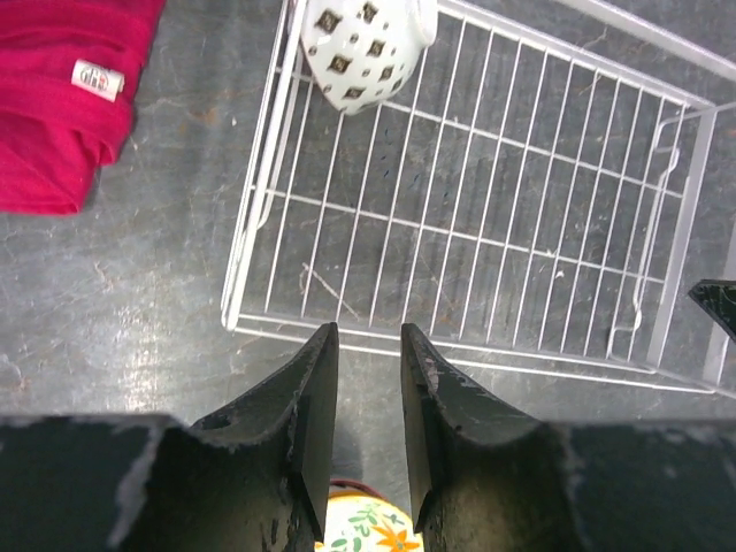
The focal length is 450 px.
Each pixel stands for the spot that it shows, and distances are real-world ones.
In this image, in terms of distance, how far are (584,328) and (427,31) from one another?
1.100 ft

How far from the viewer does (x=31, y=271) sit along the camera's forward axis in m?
0.310

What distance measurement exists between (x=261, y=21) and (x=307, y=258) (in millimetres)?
187

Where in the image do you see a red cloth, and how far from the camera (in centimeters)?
(63, 104), 28.8 centimeters

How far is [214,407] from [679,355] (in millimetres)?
497

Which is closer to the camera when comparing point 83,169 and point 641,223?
point 83,169

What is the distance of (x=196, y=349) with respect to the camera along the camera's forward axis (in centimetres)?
34.7

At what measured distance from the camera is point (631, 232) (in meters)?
0.470

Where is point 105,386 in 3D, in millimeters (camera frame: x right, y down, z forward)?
(-200, 83, 329)

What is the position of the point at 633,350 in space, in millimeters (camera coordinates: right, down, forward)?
(280, 81, 483)

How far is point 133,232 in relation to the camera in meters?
0.328

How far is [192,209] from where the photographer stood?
339 mm

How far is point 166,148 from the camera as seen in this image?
330 millimetres

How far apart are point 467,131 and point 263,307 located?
0.236 m

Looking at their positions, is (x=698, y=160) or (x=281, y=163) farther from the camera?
(x=698, y=160)

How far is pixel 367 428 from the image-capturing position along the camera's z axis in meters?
0.395

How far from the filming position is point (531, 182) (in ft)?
1.407

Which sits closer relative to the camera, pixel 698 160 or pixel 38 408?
pixel 38 408
